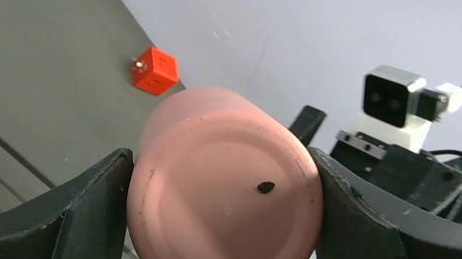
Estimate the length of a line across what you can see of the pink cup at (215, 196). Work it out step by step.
Physical span ≈ 6.0 cm
Opposite edges: (132, 176), (321, 223)
Span in pixels = √((321 - 132)² + (223 - 176)²) = 195 px
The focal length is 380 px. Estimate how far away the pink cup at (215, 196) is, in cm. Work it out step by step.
Depth = focal length × physical span / span in pixels = 380 × 6.0 / 195 = 11.7 cm
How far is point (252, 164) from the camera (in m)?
0.11
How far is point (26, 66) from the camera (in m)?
0.53
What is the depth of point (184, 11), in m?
0.79
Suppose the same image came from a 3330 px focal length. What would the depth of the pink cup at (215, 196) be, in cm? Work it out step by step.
Depth = focal length × physical span / span in pixels = 3330 × 6.0 / 195 = 102.5 cm
